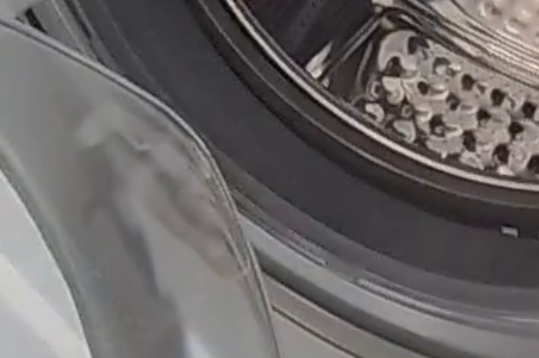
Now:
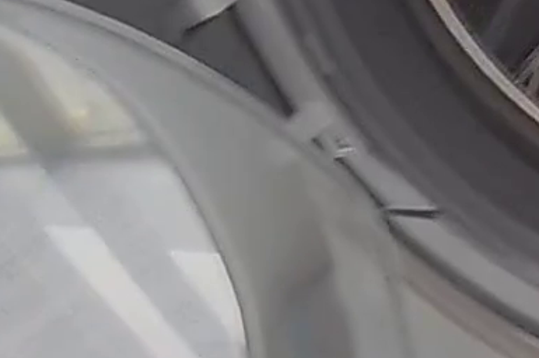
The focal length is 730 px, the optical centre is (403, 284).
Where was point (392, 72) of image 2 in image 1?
[177, 70]
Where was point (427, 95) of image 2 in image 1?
[214, 91]
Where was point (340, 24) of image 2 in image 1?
[122, 28]
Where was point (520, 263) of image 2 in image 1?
[305, 246]
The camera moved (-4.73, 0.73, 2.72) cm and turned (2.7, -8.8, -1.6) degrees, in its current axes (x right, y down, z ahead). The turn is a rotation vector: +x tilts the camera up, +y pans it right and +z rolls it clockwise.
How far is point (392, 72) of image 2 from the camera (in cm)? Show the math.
Same point in image 1: (177, 70)
Lens distortion: too large to triangulate
Estimated depth ≈ 31.8 cm
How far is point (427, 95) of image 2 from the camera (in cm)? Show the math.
Same point in image 1: (214, 91)
Lens distortion: too large to triangulate
Estimated depth ≈ 33.1 cm
